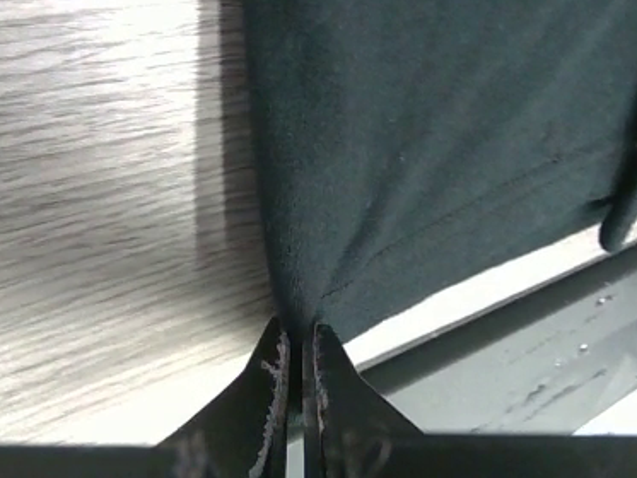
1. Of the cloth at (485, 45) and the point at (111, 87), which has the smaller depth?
point at (111, 87)
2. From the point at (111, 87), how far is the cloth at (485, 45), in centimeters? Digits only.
8.4
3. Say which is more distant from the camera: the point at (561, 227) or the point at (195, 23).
point at (561, 227)
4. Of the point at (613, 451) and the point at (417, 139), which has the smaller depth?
point at (613, 451)
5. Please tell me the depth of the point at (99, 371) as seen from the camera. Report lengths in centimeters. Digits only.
13.3
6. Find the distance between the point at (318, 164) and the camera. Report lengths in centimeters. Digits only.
13.5
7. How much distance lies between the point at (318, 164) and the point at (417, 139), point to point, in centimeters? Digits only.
2.9
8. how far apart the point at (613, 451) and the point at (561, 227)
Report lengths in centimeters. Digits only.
19.3
